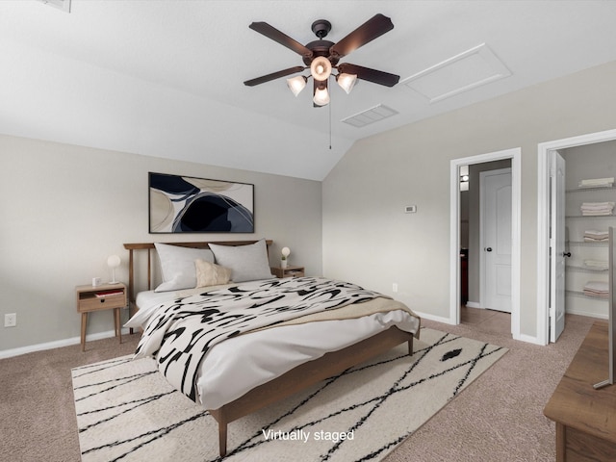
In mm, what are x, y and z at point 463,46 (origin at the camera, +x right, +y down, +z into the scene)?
(1254, -1487, 2473)

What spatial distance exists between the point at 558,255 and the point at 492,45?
2320 mm

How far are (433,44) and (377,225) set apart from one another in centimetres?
267

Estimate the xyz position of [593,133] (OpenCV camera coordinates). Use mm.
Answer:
(2637, -903, 2832)

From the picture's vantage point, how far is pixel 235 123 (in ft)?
12.7

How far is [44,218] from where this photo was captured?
3.13 m

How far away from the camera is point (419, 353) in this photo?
2938 mm

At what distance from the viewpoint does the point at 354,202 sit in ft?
16.6

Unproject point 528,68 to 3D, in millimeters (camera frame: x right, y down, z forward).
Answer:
(2051, -1506, 2846)

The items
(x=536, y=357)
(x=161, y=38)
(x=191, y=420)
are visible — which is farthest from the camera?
(x=536, y=357)

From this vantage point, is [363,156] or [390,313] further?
[363,156]

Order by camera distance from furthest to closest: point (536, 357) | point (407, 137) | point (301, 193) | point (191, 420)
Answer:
point (301, 193), point (407, 137), point (536, 357), point (191, 420)

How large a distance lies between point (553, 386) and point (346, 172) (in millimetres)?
3822

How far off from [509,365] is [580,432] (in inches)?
79.3

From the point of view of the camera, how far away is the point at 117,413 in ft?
6.63

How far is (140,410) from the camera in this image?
2.05 m

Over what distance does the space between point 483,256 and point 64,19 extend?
5385 millimetres

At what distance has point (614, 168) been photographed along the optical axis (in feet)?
12.8

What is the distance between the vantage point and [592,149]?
4.07m

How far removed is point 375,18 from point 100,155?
326 centimetres

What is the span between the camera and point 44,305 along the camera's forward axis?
10.3ft

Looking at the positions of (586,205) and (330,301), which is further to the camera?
(586,205)
